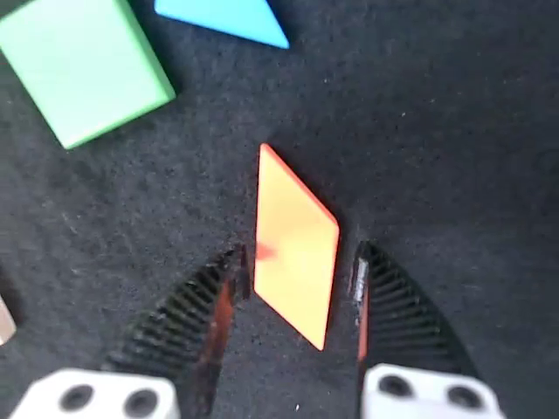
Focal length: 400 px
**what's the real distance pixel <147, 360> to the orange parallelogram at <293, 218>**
6.0 centimetres or so.

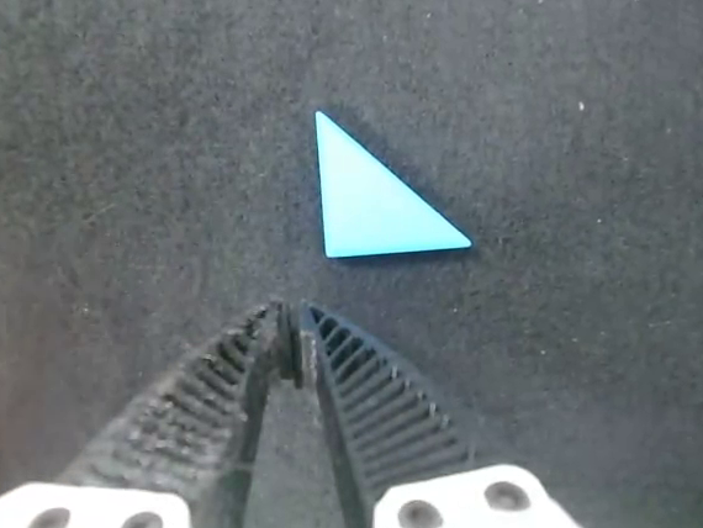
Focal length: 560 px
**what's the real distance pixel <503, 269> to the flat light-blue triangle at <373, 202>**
3.7 centimetres or so.

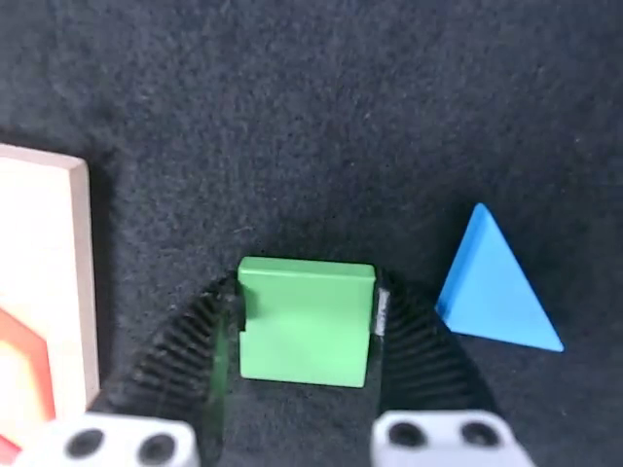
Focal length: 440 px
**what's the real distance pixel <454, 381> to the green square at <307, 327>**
4.1 centimetres or so.

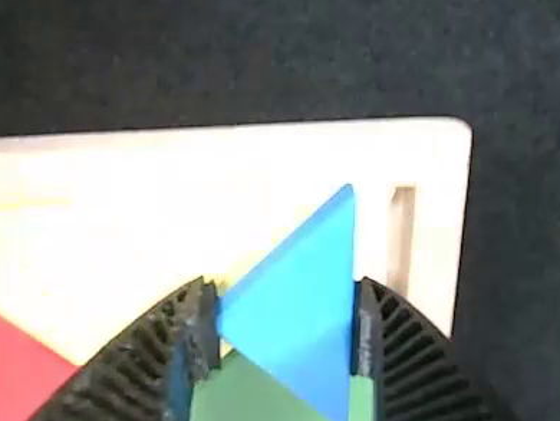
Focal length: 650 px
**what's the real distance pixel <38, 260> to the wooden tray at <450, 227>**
8.4 centimetres or so.

